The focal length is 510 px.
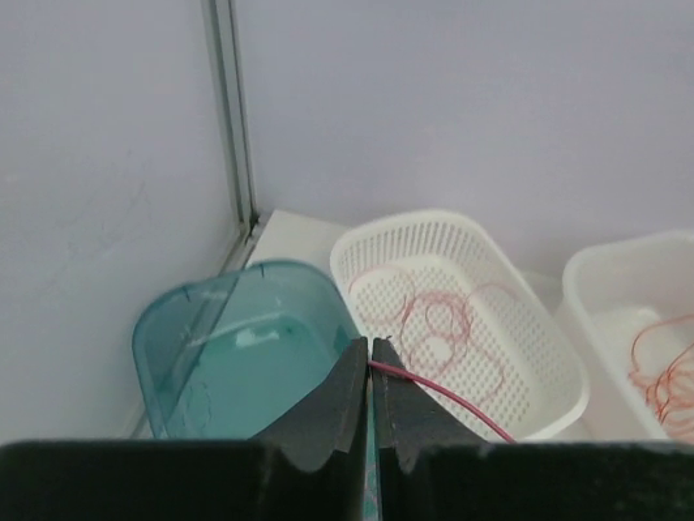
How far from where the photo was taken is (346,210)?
2.700 ft

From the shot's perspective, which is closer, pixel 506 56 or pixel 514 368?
pixel 506 56

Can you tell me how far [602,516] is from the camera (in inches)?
1.16

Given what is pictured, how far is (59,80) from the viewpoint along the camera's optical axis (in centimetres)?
41.2

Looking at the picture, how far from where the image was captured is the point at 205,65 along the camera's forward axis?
0.634 metres

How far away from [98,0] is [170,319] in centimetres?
34.8

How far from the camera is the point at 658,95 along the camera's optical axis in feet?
1.830

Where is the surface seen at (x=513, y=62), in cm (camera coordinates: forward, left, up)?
(57.6, -18.7, 22.3)

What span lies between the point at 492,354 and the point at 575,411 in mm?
154

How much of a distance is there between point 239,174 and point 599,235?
1.778 ft

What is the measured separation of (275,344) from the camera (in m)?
0.696

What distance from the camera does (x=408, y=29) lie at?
22.91 inches

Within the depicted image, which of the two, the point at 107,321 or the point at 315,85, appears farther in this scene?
the point at 315,85

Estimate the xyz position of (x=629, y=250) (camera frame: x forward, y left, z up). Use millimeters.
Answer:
(669, -381, 14)

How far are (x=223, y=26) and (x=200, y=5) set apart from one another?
0.039 meters

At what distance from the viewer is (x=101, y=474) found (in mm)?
33

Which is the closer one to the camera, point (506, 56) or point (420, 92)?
point (506, 56)
